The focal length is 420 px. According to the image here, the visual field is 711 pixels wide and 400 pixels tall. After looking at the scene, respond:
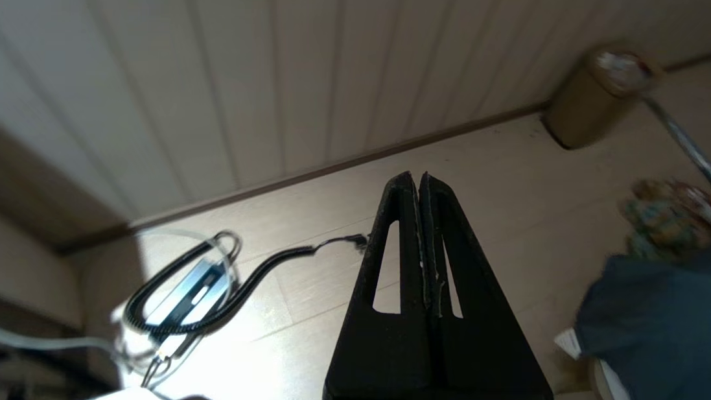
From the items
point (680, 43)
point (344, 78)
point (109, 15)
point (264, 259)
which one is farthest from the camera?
point (680, 43)

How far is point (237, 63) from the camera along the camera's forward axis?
81.4 cm

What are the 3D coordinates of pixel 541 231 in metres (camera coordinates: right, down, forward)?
(0.613, 0.105, 1.340)

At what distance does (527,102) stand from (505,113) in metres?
0.10

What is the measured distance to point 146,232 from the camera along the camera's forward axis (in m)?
1.16

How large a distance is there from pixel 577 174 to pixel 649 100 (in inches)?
23.88

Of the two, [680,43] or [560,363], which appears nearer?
[560,363]

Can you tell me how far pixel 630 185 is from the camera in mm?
1504

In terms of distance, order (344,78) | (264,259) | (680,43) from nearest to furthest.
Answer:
1. (344,78)
2. (264,259)
3. (680,43)

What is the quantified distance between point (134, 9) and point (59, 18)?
0.323 ft

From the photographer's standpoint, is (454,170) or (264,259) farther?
(454,170)

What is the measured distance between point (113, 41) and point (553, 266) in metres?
1.26

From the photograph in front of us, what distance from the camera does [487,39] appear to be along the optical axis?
41.89 inches

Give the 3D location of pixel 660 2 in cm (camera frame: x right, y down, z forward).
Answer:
(98.1, -63.5, 127.6)

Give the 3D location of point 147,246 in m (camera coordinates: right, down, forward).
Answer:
(-0.557, 0.125, 1.139)

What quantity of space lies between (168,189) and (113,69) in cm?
40.8

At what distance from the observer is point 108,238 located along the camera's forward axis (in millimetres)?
1124

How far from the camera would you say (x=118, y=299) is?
1.06m

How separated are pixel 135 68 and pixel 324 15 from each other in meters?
0.35

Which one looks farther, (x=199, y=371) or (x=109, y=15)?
(x=199, y=371)

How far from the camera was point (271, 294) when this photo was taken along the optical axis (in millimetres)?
1111

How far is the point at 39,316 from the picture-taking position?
844 mm

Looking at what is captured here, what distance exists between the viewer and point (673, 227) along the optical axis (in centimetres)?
135.7
